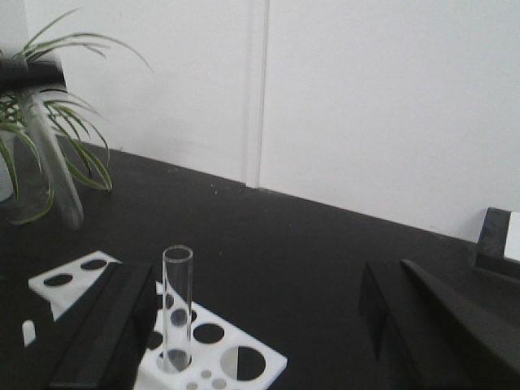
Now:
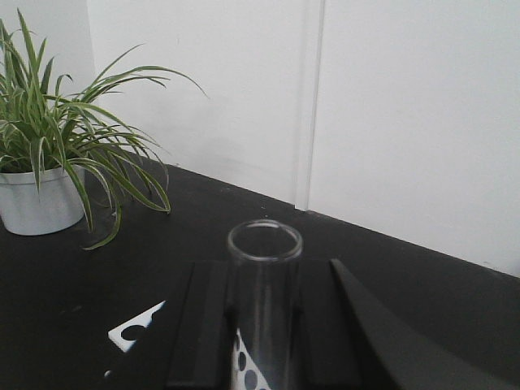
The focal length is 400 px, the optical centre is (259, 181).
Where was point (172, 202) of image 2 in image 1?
[114, 182]
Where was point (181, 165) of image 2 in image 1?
[125, 148]
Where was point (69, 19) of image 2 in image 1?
out of view
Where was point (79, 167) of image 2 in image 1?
[6, 137]
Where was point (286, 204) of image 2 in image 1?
[236, 182]
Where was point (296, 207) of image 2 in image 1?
[247, 185]
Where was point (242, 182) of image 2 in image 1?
[190, 163]
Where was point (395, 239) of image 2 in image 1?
[344, 211]
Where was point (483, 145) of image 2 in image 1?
[425, 110]
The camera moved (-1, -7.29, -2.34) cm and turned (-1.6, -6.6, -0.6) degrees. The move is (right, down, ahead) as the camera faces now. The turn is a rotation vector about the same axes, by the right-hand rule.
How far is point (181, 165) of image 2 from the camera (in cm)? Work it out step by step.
Match in image 1: (125, 148)
Lens distortion: small
Without the rotation = (125, 148) rotated by (1.6, 6.6, 0.6) degrees = (175, 137)
Disparity in y = 137 − 165 = -28 px
Pixels from centre = 137 − 181 = -44 px
Depth = (focal length × move down − pixels from centre × move ahead) ÷ disparity = (400 × (-7.29) − (-44) × (-2.34)) ÷ (-28) = (-2916 − 102.96) ÷ (-28) = -3018.96 ÷ (-28) = 107.8 cm
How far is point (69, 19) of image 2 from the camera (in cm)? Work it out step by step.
Match in image 1: out of view, so can't triangulate
Estimated depth ≈ 111.4 cm
